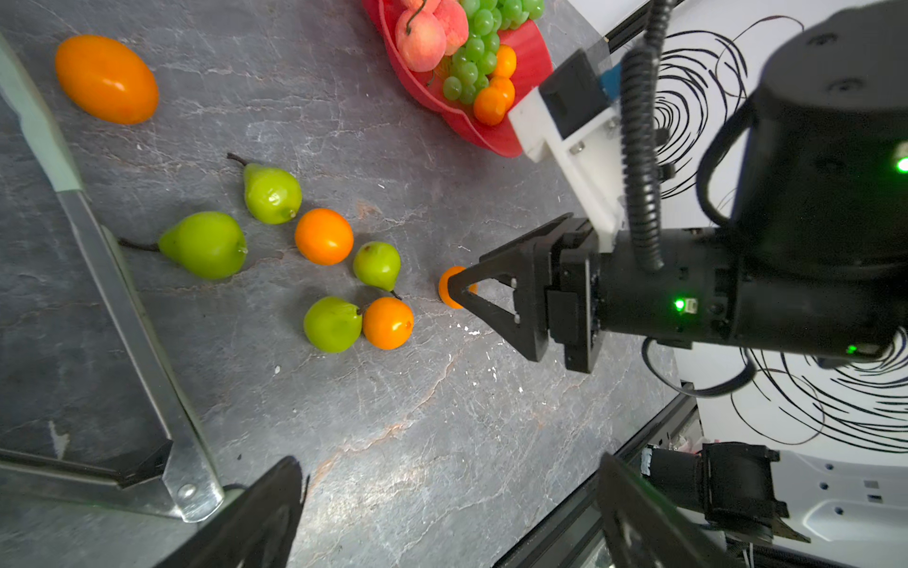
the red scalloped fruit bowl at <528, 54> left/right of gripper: Right
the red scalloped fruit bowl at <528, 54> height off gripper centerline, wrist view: Up by 14.7 cm
